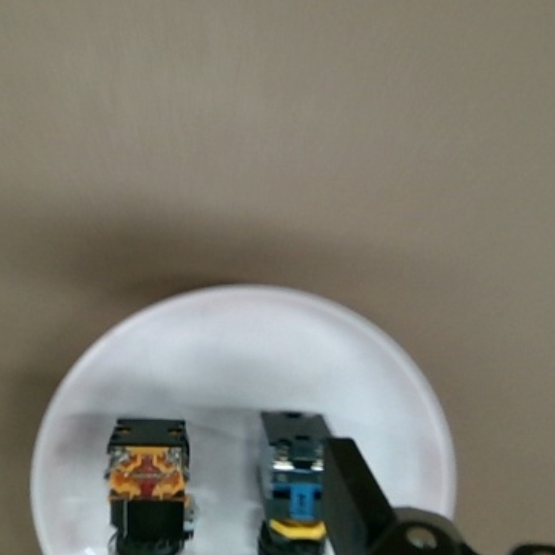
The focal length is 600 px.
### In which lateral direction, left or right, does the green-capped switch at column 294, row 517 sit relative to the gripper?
right

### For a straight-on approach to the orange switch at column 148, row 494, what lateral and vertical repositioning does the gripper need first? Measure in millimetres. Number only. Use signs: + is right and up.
(-7, -55)

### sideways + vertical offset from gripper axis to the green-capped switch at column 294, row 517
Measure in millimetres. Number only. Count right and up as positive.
(53, -65)

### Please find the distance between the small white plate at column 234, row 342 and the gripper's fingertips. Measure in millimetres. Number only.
107

